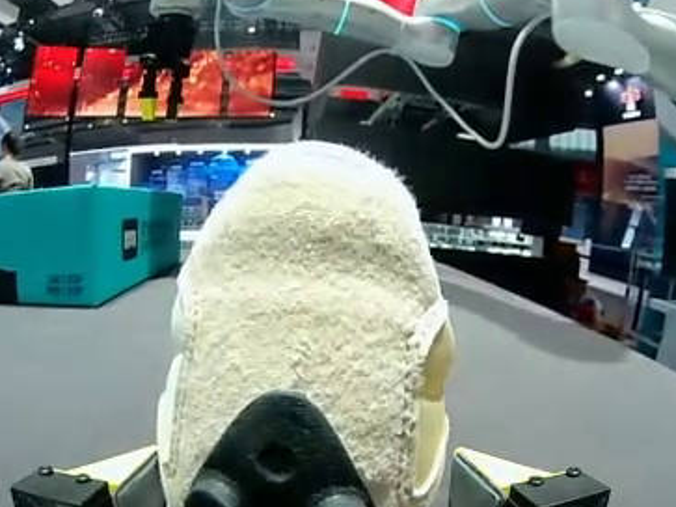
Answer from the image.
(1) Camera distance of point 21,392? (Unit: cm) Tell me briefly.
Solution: Approximately 18.1 centimeters.
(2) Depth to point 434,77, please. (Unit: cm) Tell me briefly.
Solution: Somewhere near 226.3 centimeters.
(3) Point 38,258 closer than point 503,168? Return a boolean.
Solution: True
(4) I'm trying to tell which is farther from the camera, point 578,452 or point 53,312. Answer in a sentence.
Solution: Point 53,312 is more distant.
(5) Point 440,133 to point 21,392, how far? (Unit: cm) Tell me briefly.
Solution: Estimated: 286.0 centimeters.
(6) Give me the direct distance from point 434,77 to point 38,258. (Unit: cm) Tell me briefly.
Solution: Around 239.7 centimeters, point to point.
